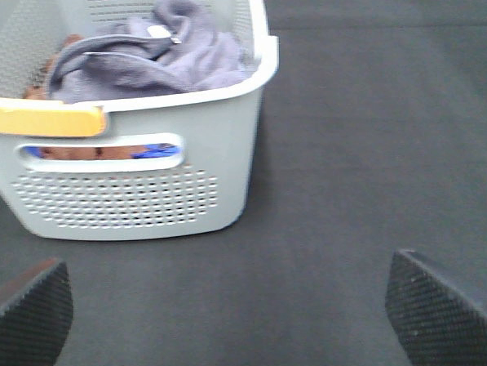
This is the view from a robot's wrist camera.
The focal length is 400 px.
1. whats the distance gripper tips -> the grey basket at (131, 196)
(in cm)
24 cm
